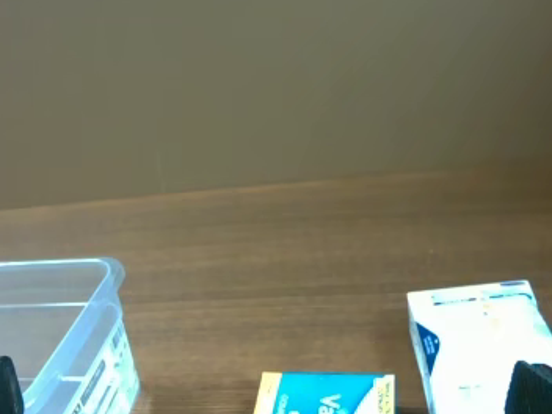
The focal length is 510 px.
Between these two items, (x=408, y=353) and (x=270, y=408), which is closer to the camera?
(x=270, y=408)

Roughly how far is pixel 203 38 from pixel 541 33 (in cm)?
36.3

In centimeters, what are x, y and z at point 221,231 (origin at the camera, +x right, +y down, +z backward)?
(-5.8, 2.6, -54.8)

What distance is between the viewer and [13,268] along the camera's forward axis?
1.097 ft

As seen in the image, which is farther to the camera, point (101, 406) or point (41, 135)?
point (41, 135)

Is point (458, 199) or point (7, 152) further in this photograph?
point (7, 152)

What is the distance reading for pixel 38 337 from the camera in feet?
1.167

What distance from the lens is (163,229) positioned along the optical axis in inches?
22.46

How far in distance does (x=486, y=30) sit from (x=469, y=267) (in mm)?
266

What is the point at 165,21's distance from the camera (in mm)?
551

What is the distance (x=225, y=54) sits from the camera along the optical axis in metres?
0.564

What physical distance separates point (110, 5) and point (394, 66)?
0.317 meters

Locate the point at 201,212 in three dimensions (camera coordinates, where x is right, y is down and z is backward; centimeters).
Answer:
(-8.6, 0.6, -59.4)

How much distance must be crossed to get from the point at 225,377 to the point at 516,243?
281 millimetres

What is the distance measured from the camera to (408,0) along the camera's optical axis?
20.65 inches

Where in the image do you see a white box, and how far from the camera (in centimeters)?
[482,372], 27.4 centimeters

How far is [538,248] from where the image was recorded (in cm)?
44.0

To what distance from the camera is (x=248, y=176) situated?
2.082 ft
